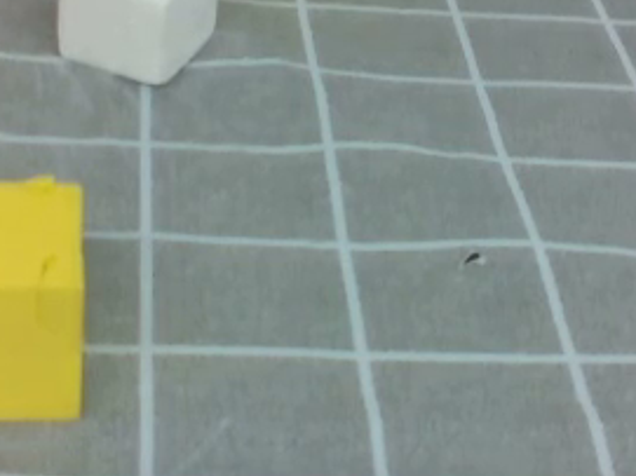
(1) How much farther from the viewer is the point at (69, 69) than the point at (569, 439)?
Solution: The distance from the camera to the point at (69, 69) exceeds that to the point at (569, 439) by 8.6cm.
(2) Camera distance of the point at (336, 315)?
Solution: The camera is separated from the point at (336, 315) by 31.9cm.
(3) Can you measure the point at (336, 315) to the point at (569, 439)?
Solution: Going straight from the point at (336, 315) to the point at (569, 439) covers 5.8cm.
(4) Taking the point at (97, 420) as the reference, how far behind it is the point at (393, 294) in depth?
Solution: The distance from the camera to the point at (393, 294) exceeds that to the point at (97, 420) by 4.3cm.
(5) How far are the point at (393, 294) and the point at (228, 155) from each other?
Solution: The vector from the point at (393, 294) to the point at (228, 155) has a length of 6.3cm.
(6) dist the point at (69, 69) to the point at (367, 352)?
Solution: As the crow flies, the point at (69, 69) to the point at (367, 352) is 12.8cm.
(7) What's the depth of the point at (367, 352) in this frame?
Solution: The depth of the point at (367, 352) is 31.1cm.
